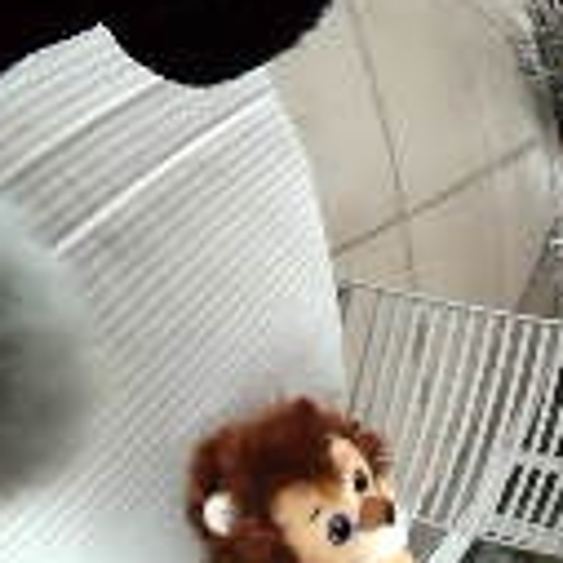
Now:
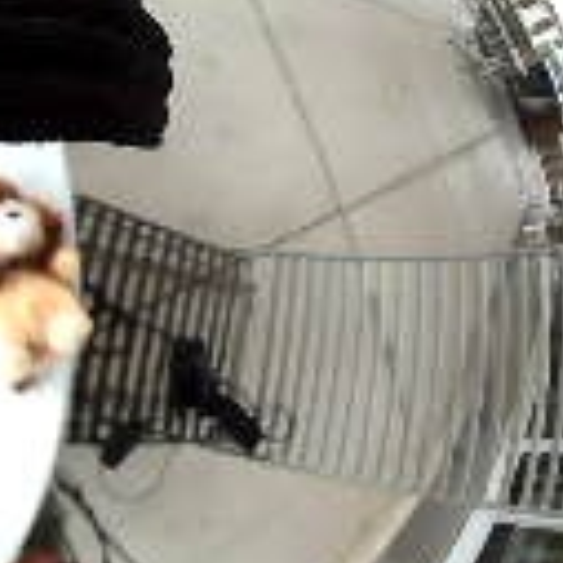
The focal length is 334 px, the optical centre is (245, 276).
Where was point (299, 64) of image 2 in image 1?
[377, 51]
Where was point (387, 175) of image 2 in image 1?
[447, 179]
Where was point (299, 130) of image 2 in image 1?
[374, 125]
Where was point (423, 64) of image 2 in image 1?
[485, 62]
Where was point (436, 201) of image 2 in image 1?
[484, 209]
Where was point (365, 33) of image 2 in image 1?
[437, 24]
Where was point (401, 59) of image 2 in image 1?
[466, 56]
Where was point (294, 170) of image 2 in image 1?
[366, 169]
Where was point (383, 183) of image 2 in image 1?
[442, 188]
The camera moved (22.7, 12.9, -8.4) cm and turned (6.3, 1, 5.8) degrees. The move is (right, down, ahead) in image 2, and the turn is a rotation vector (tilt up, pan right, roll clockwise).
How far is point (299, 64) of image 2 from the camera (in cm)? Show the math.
Same point in image 1: (377, 51)
Lens distortion: too large to triangulate
Estimated depth ~ 157.4 cm
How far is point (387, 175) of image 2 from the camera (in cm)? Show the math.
Same point in image 1: (447, 179)
Lens distortion: too large to triangulate
Estimated depth ~ 187.6 cm
